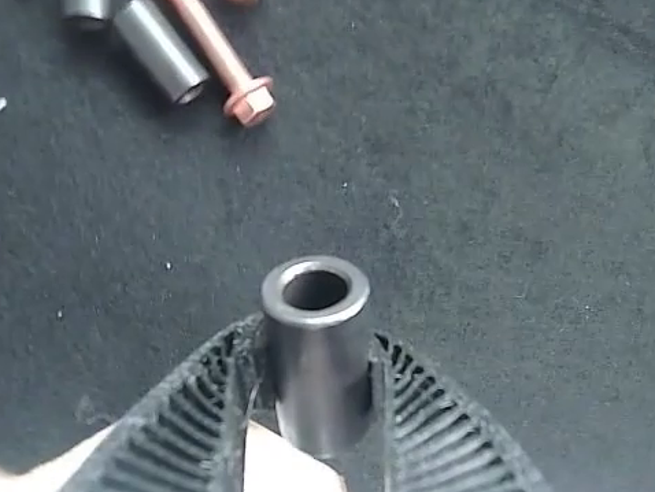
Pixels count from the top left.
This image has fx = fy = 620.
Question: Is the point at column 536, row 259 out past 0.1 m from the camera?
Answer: Yes.

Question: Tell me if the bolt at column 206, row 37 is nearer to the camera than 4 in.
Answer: No.

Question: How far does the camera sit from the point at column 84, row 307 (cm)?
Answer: Approximately 23.3 cm.

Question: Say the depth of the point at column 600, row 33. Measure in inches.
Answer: It's about 10.1 in away.

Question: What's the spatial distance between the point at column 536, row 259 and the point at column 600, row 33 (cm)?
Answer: Estimated: 9.7 cm.

